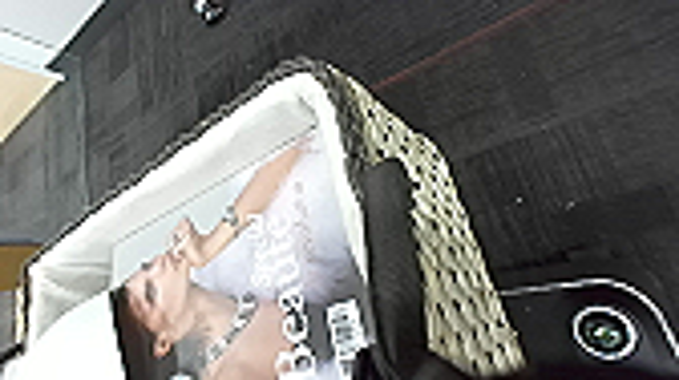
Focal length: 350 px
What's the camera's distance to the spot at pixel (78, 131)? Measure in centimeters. Close to 175.3 cm.
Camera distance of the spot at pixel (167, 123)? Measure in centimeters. 134.5 cm, roughly.
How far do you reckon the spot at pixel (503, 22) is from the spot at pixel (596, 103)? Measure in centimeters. ~24.8 cm
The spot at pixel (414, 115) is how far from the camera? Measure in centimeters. Roughly 81.7 cm.
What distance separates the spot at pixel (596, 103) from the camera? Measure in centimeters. Roughly 63.1 cm.
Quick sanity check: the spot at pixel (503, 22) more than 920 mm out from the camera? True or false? False.
